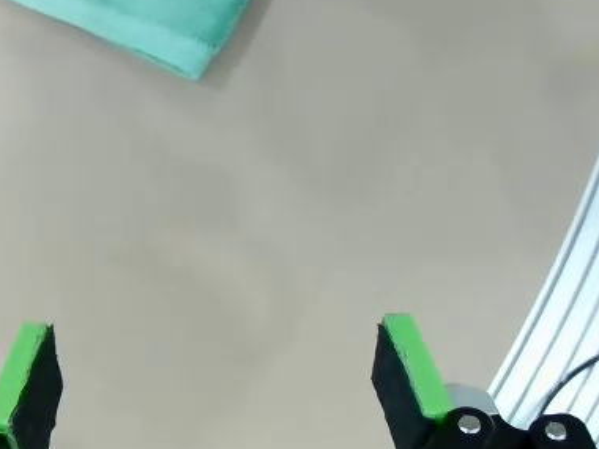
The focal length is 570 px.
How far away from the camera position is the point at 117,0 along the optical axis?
1.090 ft

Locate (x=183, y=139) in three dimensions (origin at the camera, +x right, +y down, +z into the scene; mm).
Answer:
(-70, -52, 341)

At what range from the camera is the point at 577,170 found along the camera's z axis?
1.180 feet

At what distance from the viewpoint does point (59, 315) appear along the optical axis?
34.0 cm

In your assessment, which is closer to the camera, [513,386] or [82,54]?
[82,54]

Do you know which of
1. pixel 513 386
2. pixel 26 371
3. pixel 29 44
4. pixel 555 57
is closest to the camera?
pixel 26 371

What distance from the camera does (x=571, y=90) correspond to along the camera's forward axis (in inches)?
14.08

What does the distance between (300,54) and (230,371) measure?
20.1 cm

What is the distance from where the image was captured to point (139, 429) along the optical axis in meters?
0.346

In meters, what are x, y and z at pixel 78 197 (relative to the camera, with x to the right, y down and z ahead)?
(-0.137, -0.016, 0.337)

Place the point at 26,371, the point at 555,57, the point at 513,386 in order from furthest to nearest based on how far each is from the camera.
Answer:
the point at 513,386 → the point at 555,57 → the point at 26,371

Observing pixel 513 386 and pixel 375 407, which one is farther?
pixel 513 386

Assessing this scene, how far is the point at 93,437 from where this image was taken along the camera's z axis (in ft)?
1.129

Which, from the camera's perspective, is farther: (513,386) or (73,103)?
(513,386)

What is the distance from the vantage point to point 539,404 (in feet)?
1.655

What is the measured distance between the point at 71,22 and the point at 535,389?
50.1 centimetres

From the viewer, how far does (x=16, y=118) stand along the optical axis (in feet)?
1.089

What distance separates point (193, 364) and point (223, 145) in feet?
0.451

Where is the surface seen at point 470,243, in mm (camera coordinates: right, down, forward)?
(109, 13, 356)

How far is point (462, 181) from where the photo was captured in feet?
1.162

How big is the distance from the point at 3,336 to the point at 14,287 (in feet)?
0.115

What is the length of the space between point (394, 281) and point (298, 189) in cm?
8.3

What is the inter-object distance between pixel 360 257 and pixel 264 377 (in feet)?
0.312
